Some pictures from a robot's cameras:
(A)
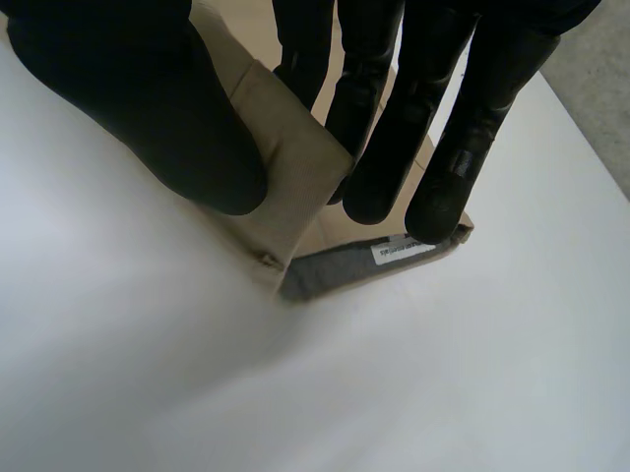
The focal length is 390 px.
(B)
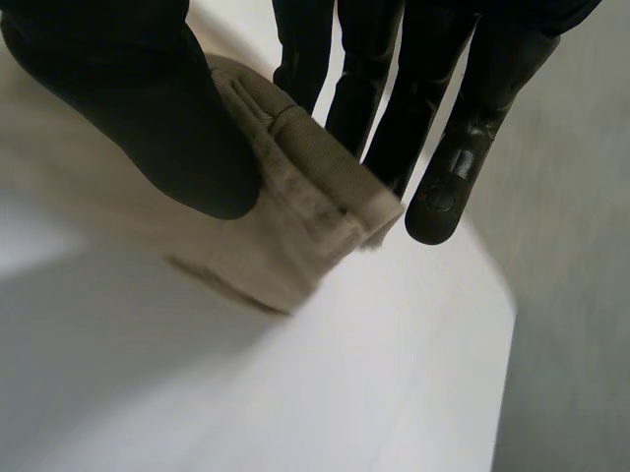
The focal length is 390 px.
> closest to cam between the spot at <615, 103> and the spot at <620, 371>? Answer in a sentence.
Comparing the spot at <615, 103> and the spot at <620, 371>, the smaller distance from the camera belongs to the spot at <615, 103>.
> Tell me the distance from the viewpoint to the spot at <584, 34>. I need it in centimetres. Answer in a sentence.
Measured from the camera, the spot at <584, 34> is 51.0 cm away.
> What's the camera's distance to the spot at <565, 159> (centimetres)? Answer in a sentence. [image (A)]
The range from the camera to the spot at <565, 159> is 60.6 cm.
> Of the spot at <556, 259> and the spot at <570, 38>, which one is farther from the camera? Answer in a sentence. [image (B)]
Between the spot at <570, 38> and the spot at <556, 259>, the greater distance from the camera belongs to the spot at <556, 259>.
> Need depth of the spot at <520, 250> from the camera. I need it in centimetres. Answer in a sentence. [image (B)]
The picture puts the spot at <520, 250> at a depth of 64.2 cm.
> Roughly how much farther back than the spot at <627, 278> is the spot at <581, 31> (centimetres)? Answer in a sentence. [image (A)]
The distance from the camera to the spot at <581, 31> minus the distance to the spot at <627, 278> comes out to 9.7 cm.
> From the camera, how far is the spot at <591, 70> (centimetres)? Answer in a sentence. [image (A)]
The picture puts the spot at <591, 70> at a depth of 63.4 cm.
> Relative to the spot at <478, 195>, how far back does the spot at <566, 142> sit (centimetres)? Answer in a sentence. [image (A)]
Behind the spot at <478, 195>, at a greater camera distance, sits the spot at <566, 142>, by 16.0 cm.
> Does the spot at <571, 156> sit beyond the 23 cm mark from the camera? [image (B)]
Yes
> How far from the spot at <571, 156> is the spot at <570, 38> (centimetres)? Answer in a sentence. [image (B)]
The vector from the spot at <570, 38> to the spot at <571, 156> has a length of 16.0 cm.
